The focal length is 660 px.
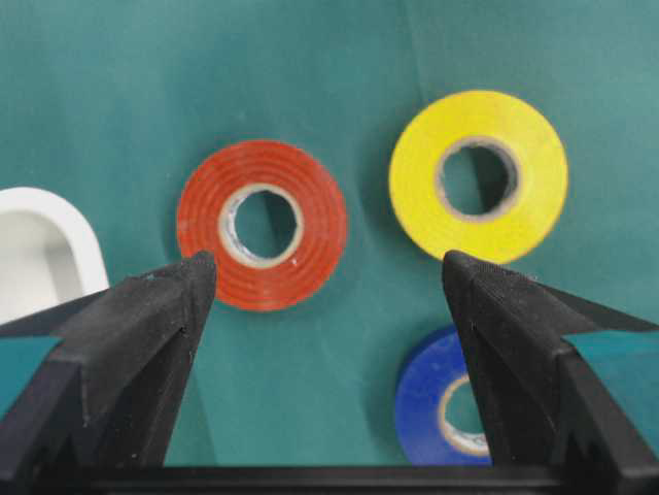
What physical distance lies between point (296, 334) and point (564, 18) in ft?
0.620

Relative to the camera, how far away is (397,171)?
0.934 feet

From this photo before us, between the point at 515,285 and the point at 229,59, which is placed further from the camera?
the point at 229,59

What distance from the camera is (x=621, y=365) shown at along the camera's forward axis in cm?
9.2

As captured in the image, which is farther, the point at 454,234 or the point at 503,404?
the point at 454,234

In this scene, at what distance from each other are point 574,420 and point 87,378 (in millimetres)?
71

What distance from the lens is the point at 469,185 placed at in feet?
0.983

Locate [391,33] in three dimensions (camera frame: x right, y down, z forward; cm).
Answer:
(3.3, -9.5, 29.8)

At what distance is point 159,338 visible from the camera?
129mm

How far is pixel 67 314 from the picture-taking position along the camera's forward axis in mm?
115

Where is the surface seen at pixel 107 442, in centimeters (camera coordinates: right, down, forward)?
(-4.0, 3.8, 12.3)

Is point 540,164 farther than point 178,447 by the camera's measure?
No

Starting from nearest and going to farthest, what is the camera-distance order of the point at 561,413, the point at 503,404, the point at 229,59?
the point at 561,413 → the point at 503,404 → the point at 229,59

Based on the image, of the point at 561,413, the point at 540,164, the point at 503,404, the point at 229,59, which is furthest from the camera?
the point at 229,59

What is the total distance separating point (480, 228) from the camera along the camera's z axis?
28.3cm

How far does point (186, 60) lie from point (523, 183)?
0.533ft

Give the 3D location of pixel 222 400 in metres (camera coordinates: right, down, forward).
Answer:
(-0.046, 0.076, 0.316)

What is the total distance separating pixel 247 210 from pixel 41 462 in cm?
22.4

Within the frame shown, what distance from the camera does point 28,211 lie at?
275mm

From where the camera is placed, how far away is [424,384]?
0.291 m

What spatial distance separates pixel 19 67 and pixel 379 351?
0.218 metres

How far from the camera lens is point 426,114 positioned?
0.282m

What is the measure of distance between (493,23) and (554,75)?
0.036 meters
